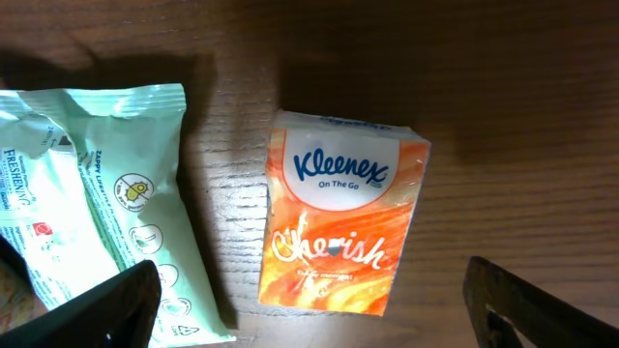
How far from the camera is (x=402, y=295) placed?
0.155m

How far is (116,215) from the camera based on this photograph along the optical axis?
10.7 cm

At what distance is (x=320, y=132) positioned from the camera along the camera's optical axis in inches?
3.84

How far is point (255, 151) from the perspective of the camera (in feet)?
0.428

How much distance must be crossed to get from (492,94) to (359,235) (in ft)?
0.248

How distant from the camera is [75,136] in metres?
0.105

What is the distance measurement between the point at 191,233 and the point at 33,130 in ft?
0.215

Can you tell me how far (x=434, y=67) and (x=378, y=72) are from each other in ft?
0.068

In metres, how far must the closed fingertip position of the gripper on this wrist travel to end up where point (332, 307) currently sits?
0.032

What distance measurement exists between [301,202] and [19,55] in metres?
0.123

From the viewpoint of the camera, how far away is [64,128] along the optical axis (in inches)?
4.17

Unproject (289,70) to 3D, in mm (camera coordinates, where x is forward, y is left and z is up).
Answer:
(119, 6, 39)

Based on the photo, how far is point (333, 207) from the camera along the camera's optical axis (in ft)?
0.338

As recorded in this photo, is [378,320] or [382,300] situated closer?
[382,300]

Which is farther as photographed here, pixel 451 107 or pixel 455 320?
pixel 455 320

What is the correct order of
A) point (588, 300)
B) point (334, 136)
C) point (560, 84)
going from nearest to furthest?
point (334, 136)
point (560, 84)
point (588, 300)

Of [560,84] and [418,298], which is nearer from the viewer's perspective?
[560,84]

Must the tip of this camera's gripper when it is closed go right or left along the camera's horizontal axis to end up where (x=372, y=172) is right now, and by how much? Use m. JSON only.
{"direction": "right", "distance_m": 0.021}

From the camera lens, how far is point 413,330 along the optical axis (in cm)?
16.2

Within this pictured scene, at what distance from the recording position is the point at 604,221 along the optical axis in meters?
0.137

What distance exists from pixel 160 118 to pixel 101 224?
0.045 m

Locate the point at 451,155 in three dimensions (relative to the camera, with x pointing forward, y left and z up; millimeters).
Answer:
(129, -59, 7)

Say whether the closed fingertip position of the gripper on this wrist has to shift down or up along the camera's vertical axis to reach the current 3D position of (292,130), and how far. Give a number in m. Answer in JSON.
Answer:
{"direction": "up", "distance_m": 0.048}

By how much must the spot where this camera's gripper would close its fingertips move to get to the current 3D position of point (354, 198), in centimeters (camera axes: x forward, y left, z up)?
(0.7, -1.6, 2.6)

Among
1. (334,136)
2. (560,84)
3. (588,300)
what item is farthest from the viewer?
(588,300)

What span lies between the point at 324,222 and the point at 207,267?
7.7 cm

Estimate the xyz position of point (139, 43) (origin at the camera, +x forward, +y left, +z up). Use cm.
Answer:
(11.7, 6.3, 4.9)
